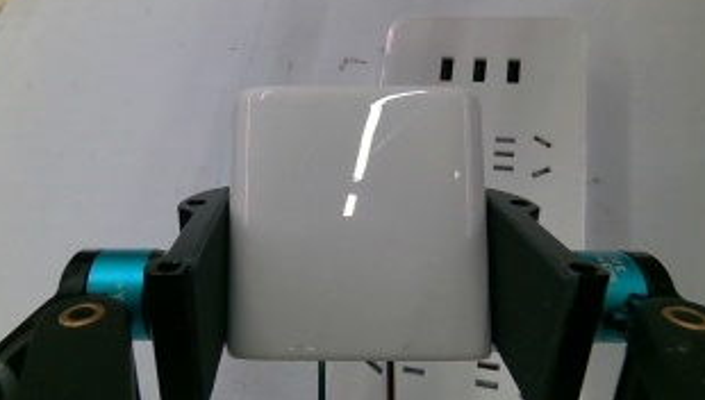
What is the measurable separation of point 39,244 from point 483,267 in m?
0.259

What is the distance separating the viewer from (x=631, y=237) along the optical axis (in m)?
0.216

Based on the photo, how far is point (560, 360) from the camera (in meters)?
0.067

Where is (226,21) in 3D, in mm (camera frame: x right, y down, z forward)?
(-77, -108, 297)

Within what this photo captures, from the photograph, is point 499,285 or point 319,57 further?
point 319,57

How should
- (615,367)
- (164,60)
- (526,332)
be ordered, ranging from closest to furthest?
1. (526,332)
2. (615,367)
3. (164,60)

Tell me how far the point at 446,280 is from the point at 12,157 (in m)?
0.301

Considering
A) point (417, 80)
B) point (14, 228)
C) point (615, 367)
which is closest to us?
point (615, 367)

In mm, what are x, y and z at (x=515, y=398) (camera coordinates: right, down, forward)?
(55, 69, 172)

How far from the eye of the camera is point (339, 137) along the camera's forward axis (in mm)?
82

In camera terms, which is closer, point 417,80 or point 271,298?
point 271,298

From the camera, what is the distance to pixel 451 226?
0.081 m

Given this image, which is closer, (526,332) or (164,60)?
(526,332)

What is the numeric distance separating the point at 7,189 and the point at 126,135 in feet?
0.258

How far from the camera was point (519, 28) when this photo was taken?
229 mm

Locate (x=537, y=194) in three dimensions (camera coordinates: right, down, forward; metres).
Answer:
(0.072, -0.002, 0.199)

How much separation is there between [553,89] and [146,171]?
0.204 meters

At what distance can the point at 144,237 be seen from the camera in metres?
0.247

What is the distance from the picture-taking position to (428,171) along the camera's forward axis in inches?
3.25

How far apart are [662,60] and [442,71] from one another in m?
0.108

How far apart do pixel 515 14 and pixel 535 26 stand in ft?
0.147

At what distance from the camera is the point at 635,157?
230mm

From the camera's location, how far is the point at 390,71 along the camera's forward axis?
0.758 ft
